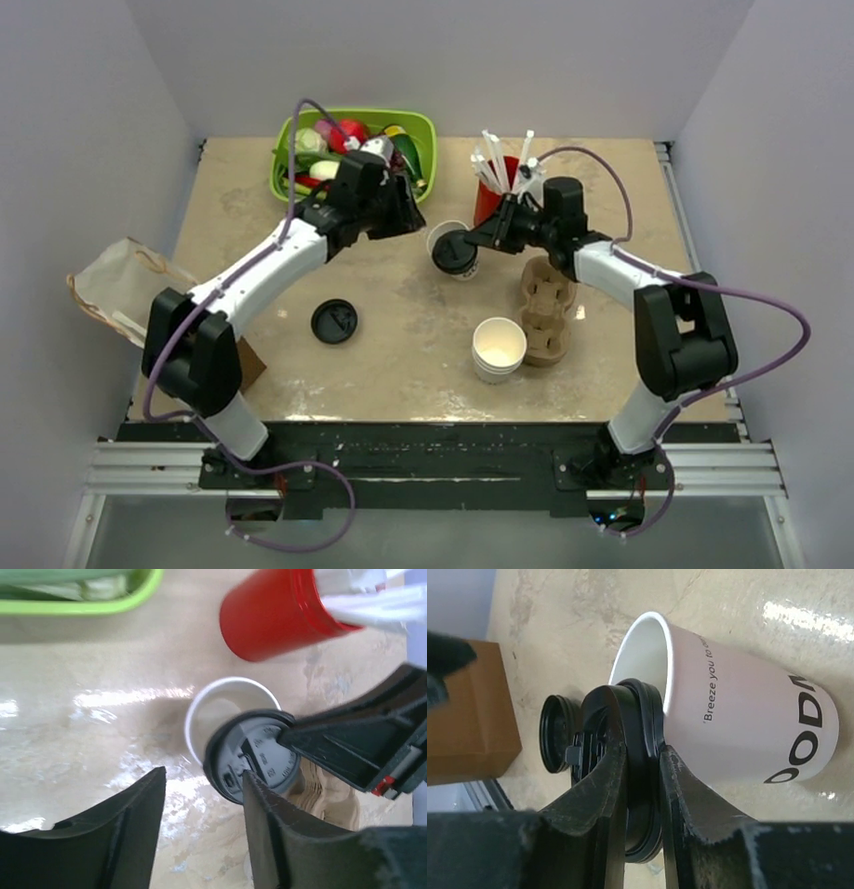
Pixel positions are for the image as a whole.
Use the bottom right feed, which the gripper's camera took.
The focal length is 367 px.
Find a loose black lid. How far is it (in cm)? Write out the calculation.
Position in the image: (556, 735)
Edge pixels: (553, 773), (561, 696)
Size in the image = sqrt((561 - 553)^2 + (773 - 696)^2) = 77 px
Physical size ≈ 9.2 cm
Distance from the camera = focal length * physical size / size in the image = 367 * 9.2 / 77 = 43.8 cm
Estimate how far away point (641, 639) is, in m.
0.20
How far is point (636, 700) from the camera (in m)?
0.15
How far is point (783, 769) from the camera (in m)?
0.19
